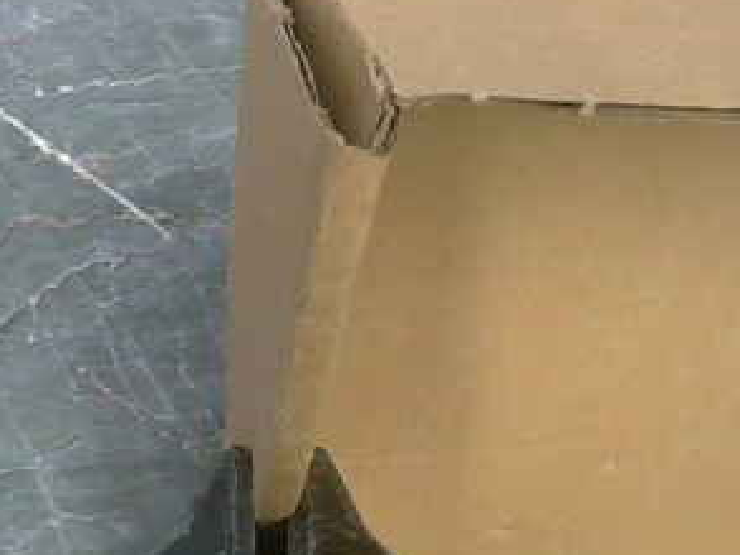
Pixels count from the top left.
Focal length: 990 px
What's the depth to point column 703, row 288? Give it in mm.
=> 192 millimetres
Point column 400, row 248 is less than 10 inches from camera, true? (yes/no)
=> yes
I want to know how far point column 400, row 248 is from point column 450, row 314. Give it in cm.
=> 1.8 centimetres
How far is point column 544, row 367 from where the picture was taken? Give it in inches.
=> 7.5 inches
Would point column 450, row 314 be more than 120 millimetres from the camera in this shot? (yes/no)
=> yes
